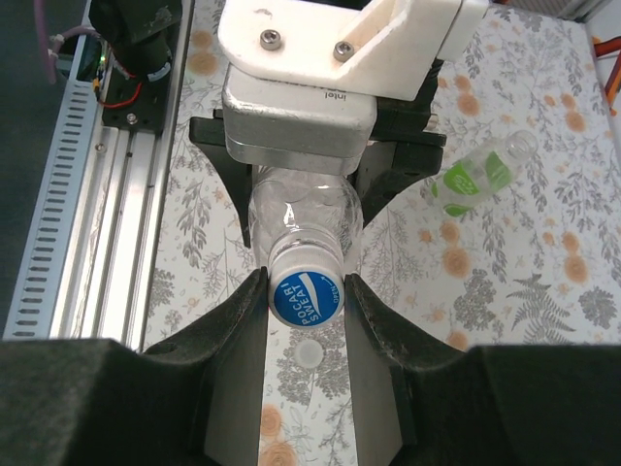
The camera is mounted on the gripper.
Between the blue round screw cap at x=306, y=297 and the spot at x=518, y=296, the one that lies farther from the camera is the spot at x=518, y=296.
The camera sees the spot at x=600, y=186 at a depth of 611 mm.
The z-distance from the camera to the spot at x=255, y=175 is 201 mm.
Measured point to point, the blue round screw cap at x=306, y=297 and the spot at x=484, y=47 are 696 mm apart.
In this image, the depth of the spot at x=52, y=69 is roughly 467 mm.
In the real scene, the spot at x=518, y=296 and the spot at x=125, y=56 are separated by 584 mm, point to point.
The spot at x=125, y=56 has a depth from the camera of 441 mm.
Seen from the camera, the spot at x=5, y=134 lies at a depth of 435 mm.
